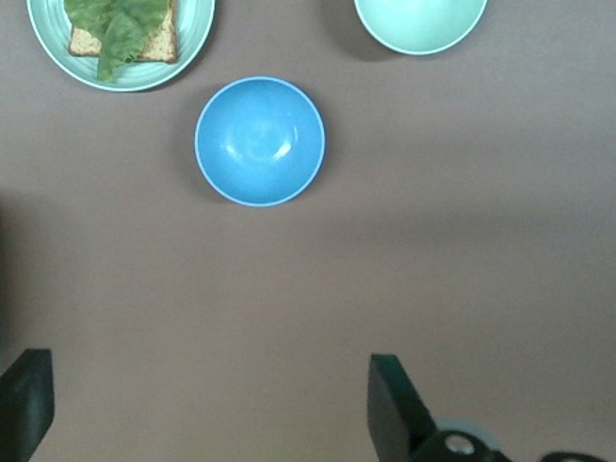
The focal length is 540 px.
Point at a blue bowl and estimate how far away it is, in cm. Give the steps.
Pixel: (260, 140)
Opposite edges: (195, 141), (324, 141)
Apparent span = 324 − 195 = 129 px
Physical span ≈ 13.5 cm
Depth = focal length × physical span / apparent span = 540 × 13.5 / 129 = 56.5 cm
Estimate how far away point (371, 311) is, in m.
0.645
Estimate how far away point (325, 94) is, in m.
0.604
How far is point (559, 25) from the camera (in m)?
0.587
